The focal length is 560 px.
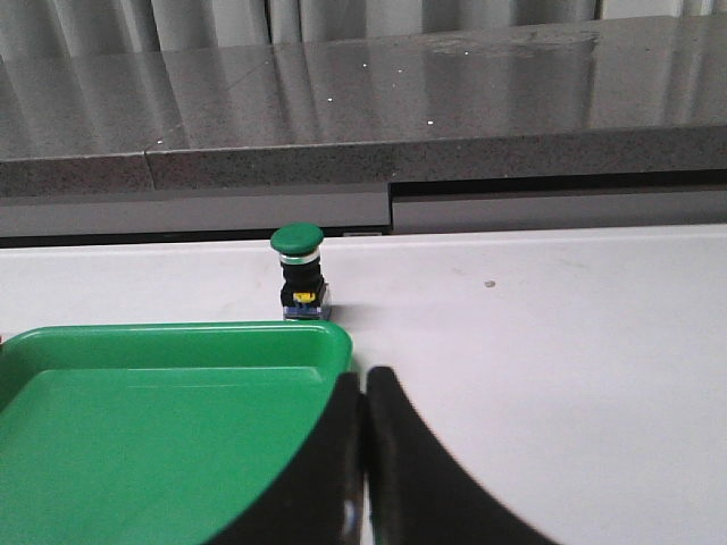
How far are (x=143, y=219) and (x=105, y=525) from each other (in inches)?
13.79

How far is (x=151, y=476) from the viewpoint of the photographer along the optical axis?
321mm

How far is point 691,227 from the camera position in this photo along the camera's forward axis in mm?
517

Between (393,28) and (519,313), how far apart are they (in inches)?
30.24

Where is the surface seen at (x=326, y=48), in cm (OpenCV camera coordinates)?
(-5.8, -36.7, 97.7)

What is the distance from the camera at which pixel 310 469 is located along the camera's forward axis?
0.253 feet

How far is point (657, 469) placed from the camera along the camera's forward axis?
0.298 meters

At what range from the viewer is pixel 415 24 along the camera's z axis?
1017 millimetres

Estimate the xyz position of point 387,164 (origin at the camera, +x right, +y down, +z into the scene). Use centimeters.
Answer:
(2.6, -8.7, 50.8)

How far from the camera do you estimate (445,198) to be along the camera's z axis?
1.770 feet

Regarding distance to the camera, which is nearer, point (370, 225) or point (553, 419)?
point (553, 419)

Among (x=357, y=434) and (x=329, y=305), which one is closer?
(x=357, y=434)

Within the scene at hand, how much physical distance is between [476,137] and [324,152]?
0.136m

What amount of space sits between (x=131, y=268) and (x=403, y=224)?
26.9 cm

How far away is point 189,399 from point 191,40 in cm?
89.6

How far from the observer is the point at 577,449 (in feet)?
1.029

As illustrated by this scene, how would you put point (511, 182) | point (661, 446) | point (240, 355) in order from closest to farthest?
1. point (661, 446)
2. point (240, 355)
3. point (511, 182)

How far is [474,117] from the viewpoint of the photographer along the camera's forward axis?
21.36 inches

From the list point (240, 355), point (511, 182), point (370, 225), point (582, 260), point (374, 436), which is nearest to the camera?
point (374, 436)

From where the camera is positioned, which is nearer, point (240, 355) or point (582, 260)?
point (240, 355)

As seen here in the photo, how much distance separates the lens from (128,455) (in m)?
0.336

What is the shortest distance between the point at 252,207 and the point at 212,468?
29.4cm

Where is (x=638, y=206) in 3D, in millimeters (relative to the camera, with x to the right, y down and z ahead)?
(259, -49, 522)
